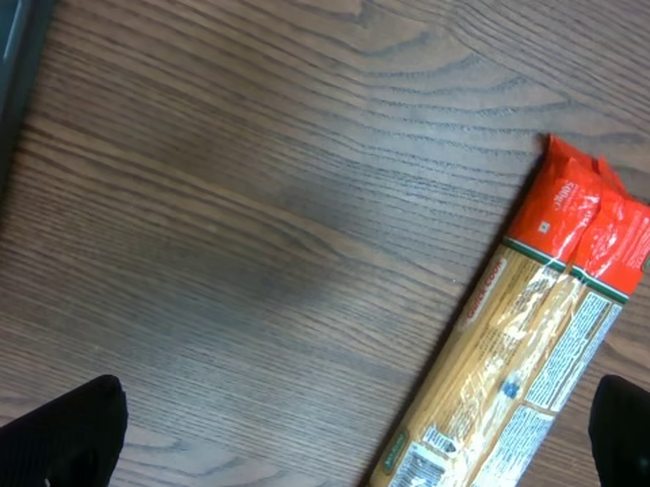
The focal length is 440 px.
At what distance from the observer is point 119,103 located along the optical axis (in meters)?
0.245

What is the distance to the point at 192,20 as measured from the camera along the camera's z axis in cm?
23.8

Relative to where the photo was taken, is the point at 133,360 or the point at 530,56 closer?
the point at 530,56

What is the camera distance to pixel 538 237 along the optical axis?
0.240m

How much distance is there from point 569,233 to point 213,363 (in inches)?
8.75

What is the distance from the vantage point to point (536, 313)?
241 mm

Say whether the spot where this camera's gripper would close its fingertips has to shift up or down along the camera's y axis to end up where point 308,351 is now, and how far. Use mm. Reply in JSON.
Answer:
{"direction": "down", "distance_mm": 33}

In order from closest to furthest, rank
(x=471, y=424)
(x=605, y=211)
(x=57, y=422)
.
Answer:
(x=57, y=422) < (x=605, y=211) < (x=471, y=424)

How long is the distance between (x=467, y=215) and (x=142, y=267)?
195 mm

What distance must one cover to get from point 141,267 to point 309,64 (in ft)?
0.494

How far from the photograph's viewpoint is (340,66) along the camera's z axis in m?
0.244

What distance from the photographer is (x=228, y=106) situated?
0.808ft

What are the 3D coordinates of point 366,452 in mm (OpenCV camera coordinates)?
(28, 140, 291)

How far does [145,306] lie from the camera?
267 millimetres

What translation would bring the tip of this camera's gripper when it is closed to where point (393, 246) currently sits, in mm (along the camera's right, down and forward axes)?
(37, -32, 169)

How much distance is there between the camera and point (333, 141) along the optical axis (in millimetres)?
252

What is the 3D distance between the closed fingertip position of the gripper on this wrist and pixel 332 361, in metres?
0.187

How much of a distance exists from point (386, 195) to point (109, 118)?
0.523 feet

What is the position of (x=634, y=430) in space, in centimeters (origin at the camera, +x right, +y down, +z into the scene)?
(5.2, 3.2, 7.0)

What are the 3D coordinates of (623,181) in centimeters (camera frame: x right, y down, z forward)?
(18.6, -3.8, 26.1)

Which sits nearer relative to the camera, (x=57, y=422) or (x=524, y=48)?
(x=57, y=422)

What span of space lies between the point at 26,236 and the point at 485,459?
0.296 metres

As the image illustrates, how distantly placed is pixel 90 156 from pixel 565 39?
10.90 inches

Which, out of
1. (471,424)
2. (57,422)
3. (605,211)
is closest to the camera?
(57,422)

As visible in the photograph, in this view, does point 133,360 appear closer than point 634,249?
No

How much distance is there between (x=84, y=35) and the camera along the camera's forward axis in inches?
9.36

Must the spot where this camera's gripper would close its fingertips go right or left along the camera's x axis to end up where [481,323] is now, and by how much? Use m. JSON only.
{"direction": "right", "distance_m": 0.087}
